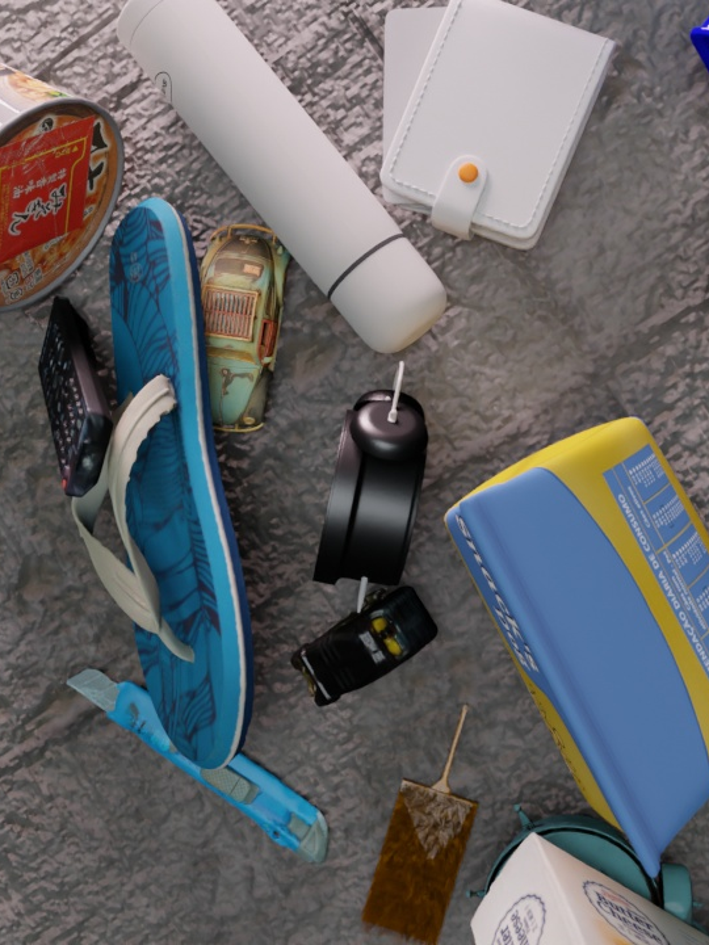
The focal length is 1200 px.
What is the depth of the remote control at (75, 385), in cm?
61.0
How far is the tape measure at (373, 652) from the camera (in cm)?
62.2
